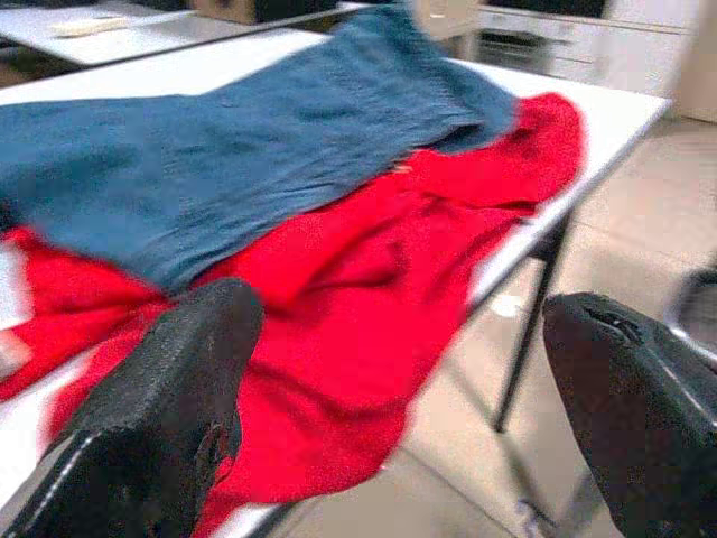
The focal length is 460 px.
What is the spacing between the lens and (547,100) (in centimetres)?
46.9

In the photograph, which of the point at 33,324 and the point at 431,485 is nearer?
the point at 33,324

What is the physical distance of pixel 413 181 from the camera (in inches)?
13.45

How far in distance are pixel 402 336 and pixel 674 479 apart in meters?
0.166

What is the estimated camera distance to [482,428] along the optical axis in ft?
3.200

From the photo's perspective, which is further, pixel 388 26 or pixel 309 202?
pixel 388 26

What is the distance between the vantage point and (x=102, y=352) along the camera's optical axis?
0.227 meters

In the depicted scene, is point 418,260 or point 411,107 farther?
point 411,107

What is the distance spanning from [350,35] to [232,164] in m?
0.232

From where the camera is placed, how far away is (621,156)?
456 millimetres

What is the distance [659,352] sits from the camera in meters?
0.068

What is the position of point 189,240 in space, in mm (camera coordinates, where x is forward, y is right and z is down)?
(249, -94, -15)

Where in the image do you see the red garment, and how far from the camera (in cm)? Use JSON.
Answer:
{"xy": [360, 291], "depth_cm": 25.0}

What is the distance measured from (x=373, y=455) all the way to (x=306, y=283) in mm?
92

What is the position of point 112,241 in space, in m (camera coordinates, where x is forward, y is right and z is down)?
(0.253, -0.139, -0.015)

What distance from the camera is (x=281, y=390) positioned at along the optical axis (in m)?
0.201

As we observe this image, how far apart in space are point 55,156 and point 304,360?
20.6cm

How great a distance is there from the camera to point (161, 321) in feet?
0.243
